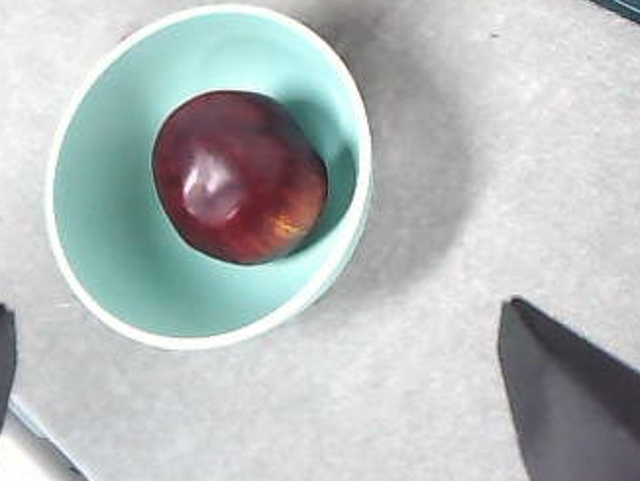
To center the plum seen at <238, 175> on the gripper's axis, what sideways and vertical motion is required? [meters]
left by 0.007; down by 0.048
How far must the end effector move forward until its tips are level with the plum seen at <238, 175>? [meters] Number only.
0.154
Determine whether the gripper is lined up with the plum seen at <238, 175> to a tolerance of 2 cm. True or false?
False
